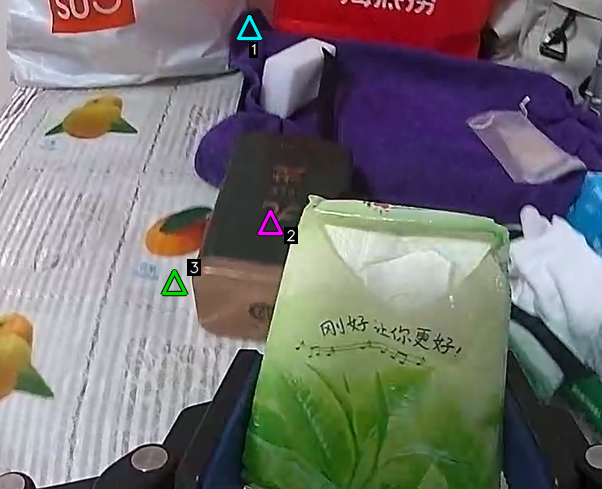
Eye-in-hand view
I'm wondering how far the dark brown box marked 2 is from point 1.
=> 288 mm.
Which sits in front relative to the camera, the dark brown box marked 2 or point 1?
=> The dark brown box marked 2.
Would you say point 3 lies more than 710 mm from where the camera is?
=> No.
